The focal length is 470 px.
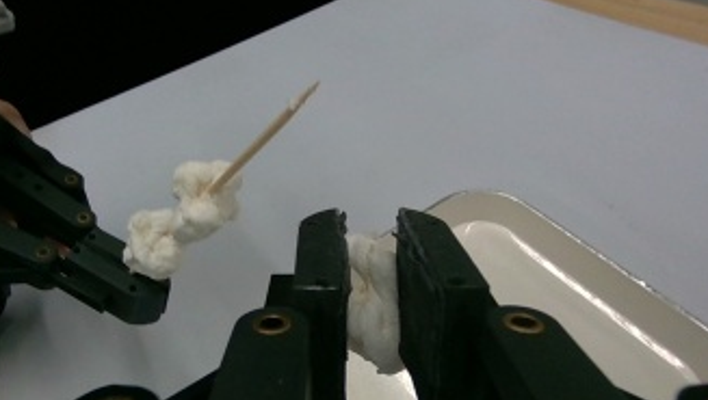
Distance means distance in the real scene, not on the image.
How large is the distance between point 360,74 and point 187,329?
25.9 cm

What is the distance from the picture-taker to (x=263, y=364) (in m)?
0.059

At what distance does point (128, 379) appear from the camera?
8.94 inches

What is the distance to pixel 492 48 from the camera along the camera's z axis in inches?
15.85

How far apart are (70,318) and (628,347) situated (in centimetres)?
28.7

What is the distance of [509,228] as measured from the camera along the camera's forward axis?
0.254 meters

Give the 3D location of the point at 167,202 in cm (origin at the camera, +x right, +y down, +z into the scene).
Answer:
(-13.1, 0.2, 32.3)

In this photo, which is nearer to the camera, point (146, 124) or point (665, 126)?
point (665, 126)

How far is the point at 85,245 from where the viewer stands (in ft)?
0.584

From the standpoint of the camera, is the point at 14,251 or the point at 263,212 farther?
the point at 263,212

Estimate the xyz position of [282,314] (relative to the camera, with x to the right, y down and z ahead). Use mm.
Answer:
(-11, 17, 70)

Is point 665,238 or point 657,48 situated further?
point 657,48

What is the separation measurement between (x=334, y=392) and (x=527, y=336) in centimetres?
3.2

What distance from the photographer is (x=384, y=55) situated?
0.426 metres

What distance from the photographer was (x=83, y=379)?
0.758ft

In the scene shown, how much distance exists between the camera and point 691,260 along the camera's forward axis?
0.230 m

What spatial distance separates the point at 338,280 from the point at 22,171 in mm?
167

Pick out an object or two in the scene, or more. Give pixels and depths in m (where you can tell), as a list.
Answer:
- white tray (628, 284): 0.207 m
- bare pointed skewer (265, 139)
